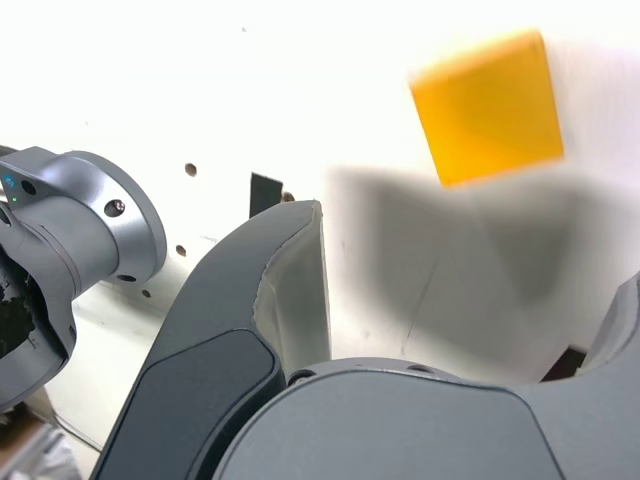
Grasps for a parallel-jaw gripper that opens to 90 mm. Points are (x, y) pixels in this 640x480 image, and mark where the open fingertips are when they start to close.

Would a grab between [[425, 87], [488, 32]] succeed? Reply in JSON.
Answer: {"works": false, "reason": "too_narrow"}

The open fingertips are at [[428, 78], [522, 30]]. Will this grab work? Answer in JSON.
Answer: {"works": false, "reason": "too_narrow"}

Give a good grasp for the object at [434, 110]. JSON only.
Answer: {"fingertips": [[408, 128], [580, 68]]}

